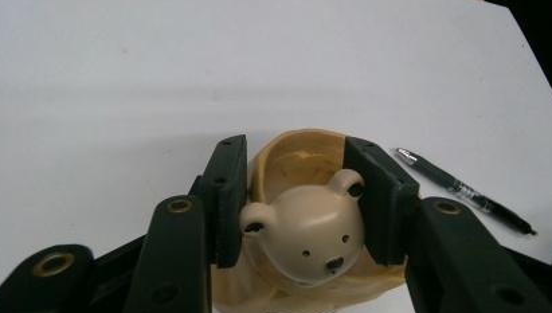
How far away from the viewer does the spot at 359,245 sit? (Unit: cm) About 8.8 cm.
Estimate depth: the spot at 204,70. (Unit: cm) About 20.2 cm.
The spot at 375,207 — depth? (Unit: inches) About 3.3 in.
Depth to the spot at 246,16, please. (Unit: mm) About 231 mm.
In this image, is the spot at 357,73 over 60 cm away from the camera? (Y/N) N.
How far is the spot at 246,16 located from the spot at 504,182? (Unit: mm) About 276 mm.
